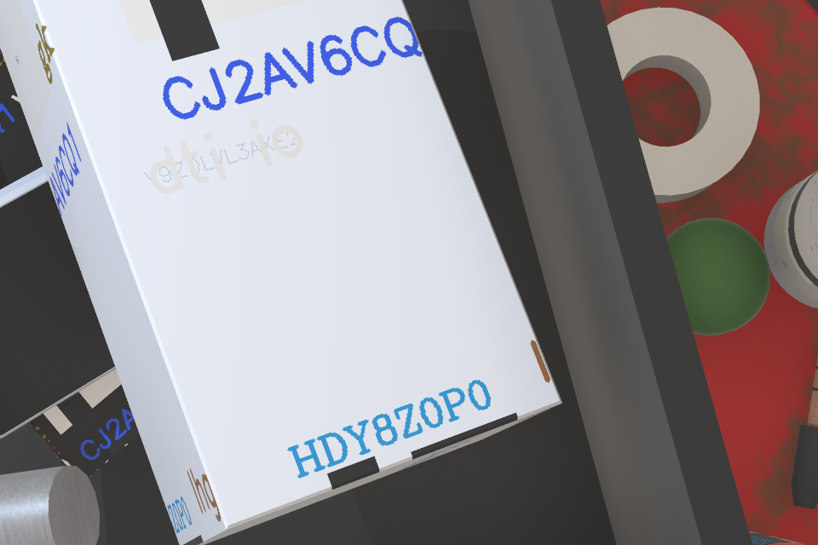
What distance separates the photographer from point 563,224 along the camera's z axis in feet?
1.643

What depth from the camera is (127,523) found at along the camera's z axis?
571 mm

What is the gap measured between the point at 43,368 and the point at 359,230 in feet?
0.414

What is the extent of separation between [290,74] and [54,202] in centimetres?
9.3

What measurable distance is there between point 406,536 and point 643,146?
15.6cm

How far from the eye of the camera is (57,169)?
465 millimetres

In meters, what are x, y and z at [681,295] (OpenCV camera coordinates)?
(0.068, 0.006, 0.414)

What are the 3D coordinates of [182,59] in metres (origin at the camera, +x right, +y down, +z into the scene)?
(-0.059, -0.055, 0.433)

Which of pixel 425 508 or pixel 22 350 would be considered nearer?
pixel 22 350

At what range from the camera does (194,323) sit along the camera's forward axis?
0.417 m

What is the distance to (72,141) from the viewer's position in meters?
0.434

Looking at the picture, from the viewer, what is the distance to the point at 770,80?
0.594m

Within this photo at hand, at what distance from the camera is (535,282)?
582 mm

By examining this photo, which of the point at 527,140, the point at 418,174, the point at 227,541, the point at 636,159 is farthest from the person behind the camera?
the point at 227,541

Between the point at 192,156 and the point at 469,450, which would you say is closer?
the point at 192,156

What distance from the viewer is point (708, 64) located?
1.884ft

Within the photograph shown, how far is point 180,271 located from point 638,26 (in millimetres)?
224

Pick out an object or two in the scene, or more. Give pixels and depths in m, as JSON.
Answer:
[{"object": "ball", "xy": [719, 274], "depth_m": 0.546}]
